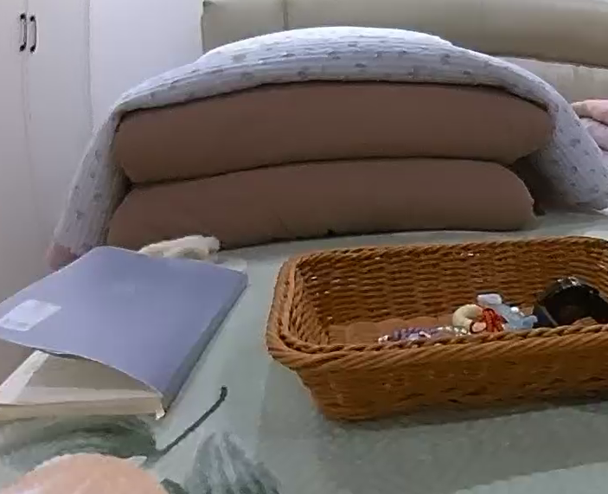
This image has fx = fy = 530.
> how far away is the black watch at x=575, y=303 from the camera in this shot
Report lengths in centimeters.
34.7 centimeters
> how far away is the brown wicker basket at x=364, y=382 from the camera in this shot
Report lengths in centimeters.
29.1 centimeters
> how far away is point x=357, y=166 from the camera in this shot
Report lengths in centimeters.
74.1 centimeters
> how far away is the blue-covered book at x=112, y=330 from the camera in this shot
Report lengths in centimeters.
40.2 centimeters
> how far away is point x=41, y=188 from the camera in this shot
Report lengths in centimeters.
164.0 centimeters
